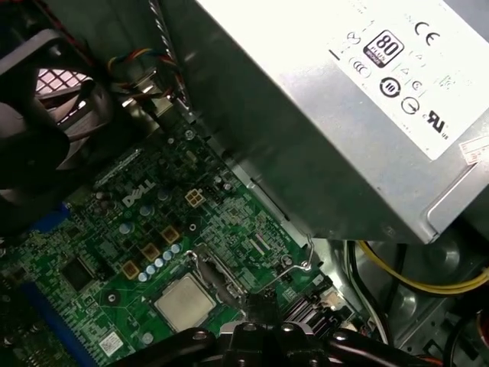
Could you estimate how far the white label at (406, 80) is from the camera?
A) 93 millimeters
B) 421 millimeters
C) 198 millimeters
A
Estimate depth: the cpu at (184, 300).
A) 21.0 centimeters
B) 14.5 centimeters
A
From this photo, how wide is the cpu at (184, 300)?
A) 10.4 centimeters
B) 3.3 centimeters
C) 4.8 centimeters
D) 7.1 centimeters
B
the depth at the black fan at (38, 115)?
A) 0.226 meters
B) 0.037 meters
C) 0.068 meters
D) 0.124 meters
D
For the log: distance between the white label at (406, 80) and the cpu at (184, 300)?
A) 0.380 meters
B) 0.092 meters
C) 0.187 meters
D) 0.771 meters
C
